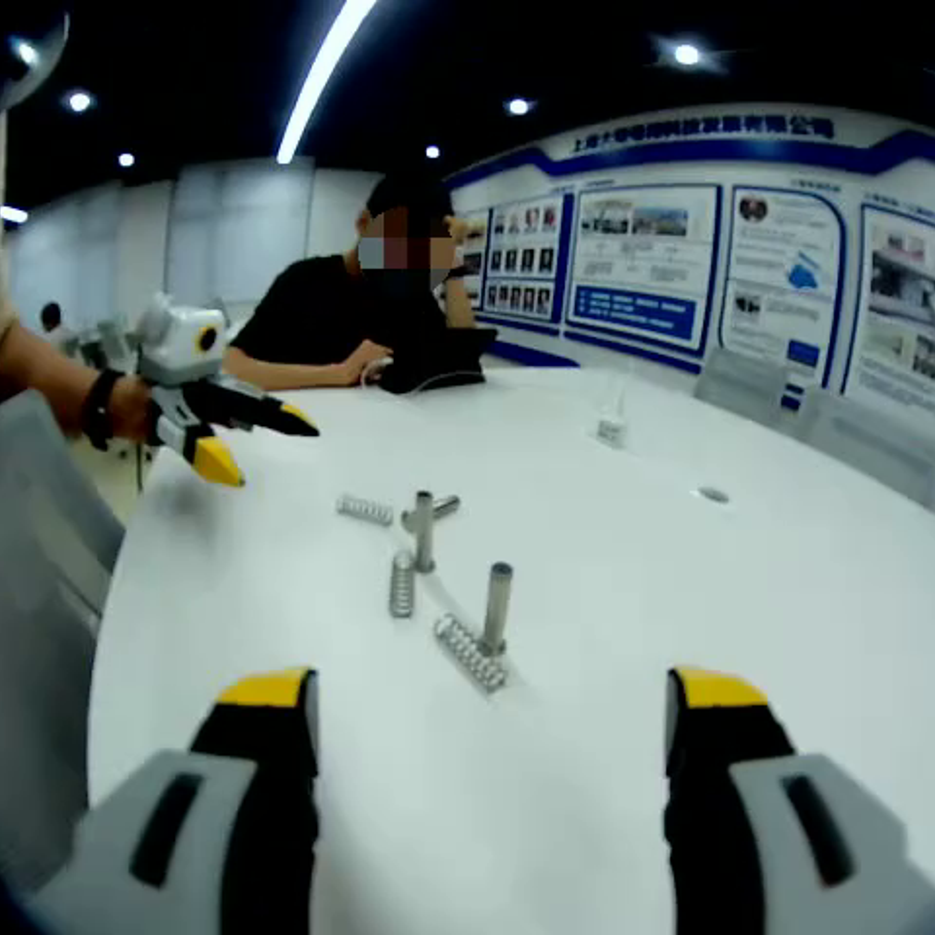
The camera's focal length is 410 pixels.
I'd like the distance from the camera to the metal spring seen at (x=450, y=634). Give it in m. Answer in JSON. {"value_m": 0.217}
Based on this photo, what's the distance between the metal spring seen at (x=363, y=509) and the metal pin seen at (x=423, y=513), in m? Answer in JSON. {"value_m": 0.095}
